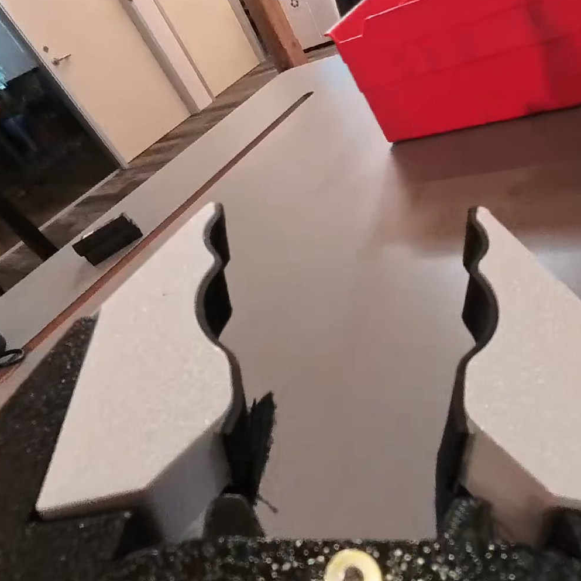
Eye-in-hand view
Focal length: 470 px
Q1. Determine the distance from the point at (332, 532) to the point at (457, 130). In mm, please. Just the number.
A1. 304

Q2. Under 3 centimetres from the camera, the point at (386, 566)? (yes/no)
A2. No.

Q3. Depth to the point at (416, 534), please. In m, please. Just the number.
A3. 0.159

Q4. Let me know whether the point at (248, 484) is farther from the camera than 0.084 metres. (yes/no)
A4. Yes.

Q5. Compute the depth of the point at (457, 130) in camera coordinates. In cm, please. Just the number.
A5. 35.4

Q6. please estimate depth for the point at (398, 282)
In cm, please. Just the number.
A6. 25.5

